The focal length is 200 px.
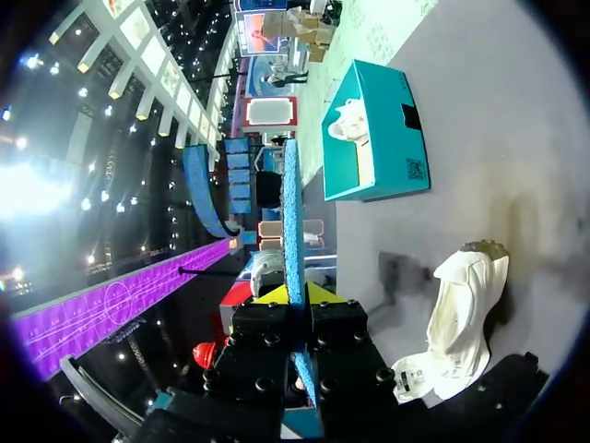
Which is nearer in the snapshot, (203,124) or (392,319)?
(392,319)

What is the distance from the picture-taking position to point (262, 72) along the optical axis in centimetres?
667.2

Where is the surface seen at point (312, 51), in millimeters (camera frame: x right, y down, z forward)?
(309, -3611, 3278)

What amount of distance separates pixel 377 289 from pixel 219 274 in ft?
25.964

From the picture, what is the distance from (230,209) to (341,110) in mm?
8026

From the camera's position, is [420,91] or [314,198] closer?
[420,91]

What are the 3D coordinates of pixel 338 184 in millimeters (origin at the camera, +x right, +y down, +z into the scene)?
(142, -101, 685)

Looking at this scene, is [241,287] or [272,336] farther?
[241,287]

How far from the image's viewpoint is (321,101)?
13.257 ft

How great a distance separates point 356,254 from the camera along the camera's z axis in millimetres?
764

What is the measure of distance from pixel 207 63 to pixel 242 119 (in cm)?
365.1

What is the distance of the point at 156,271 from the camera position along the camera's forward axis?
5.640 meters

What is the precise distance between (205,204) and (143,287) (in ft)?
14.213

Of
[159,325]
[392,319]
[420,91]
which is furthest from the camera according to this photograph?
[159,325]

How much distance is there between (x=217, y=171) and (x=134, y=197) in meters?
3.783

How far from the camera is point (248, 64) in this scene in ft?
22.370

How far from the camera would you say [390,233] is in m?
0.504

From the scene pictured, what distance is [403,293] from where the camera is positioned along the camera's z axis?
423mm

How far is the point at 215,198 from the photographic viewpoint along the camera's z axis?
25.456 feet

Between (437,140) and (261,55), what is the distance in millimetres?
8874

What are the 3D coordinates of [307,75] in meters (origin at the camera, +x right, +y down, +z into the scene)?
(0.266, -4.430, 5.196)

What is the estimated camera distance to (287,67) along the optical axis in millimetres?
5908

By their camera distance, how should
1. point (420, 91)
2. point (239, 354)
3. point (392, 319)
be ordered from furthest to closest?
point (392, 319) > point (420, 91) > point (239, 354)
